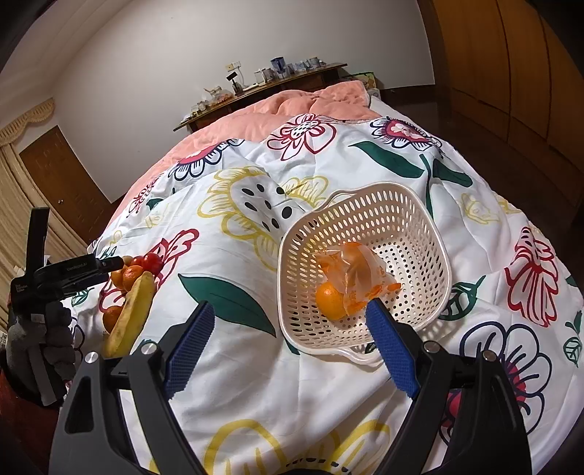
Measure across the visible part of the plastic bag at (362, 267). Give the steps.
Physical span ≈ 5.8 cm
Opposite edges: (332, 285), (380, 257)
Span in pixels = √((380 - 332)² + (285 - 257)²) = 56 px
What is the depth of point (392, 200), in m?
0.23
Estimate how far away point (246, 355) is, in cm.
15.0
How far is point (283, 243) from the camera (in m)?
0.26
